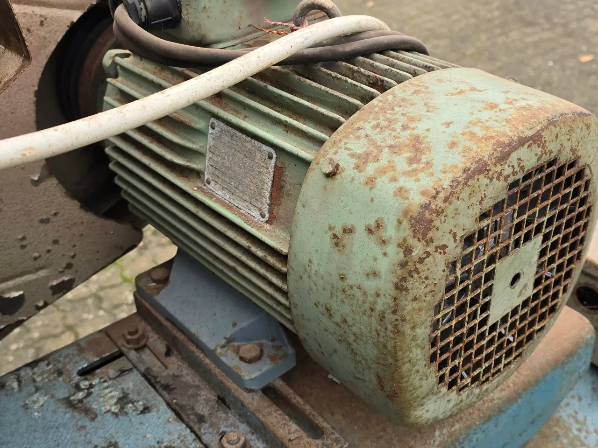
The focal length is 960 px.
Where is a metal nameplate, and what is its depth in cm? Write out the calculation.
Location: (239, 170)
Opposite edges: (212, 118), (267, 220)
Apparent span = sqrt((267 - 212)^2 + (220 - 118)^2) = 116 px
Physical span: about 9.1 cm
Depth = focal length * physical span / apparent span = 960 * 9.1 / 116 = 75.3 cm
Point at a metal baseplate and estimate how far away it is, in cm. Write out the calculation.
Location: (221, 323)
Opposite edges: (142, 274), (283, 372)
Apparent span = sqrt((283 - 142)^2 + (372 - 274)^2) = 172 px
Physical span: about 15.0 cm
Depth = focal length * physical span / apparent span = 960 * 15.0 / 172 = 83.7 cm
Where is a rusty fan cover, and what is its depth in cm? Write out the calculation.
Location: (476, 270)
Opposite edges: (445, 386), (576, 160)
Apparent span = sqrt((576 - 445)^2 + (386 - 160)^2) = 261 px
Physical span: about 19.2 cm
Depth = focal length * physical span / apparent span = 960 * 19.2 / 261 = 70.6 cm
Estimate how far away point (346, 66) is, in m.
0.746
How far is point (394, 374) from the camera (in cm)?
66.5
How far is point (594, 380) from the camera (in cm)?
101.7
